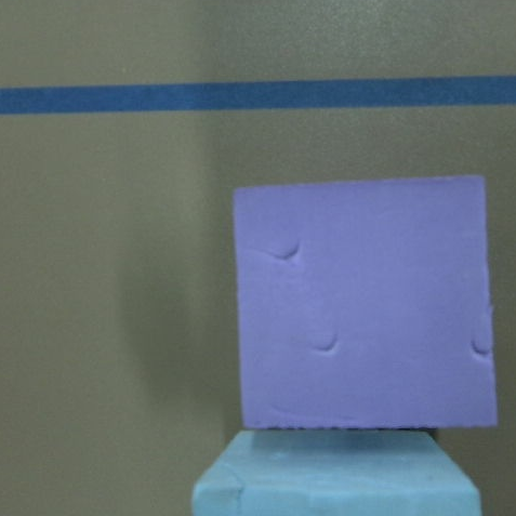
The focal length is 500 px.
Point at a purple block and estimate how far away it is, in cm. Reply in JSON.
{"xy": [365, 302], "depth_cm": 12.2}
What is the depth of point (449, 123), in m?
0.18
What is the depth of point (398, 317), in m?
0.12
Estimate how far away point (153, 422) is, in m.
0.19
